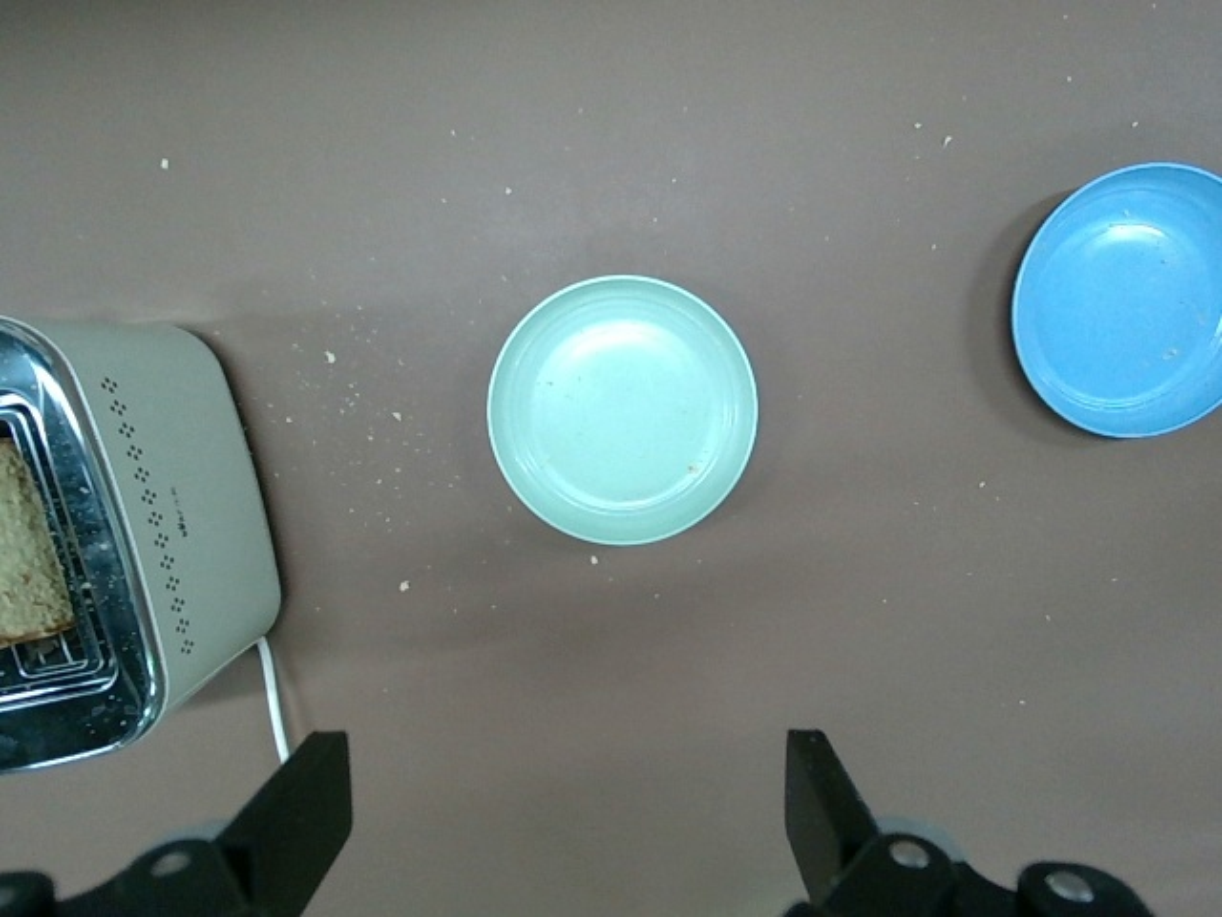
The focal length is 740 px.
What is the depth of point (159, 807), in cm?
60.6
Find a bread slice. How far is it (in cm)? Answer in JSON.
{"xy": [35, 606], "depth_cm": 38.7}
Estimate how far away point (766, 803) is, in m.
0.618
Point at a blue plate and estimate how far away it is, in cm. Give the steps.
Location: (1117, 291)
Edges: (1116, 172), (1116, 436)
Span in the image = 436 - 172 = 264 px
Actual span ≈ 19.1 cm
Depth = focal length * actual span / span in the image = 740 * 19.1 / 264 = 53.5 cm
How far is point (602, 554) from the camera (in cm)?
58.1
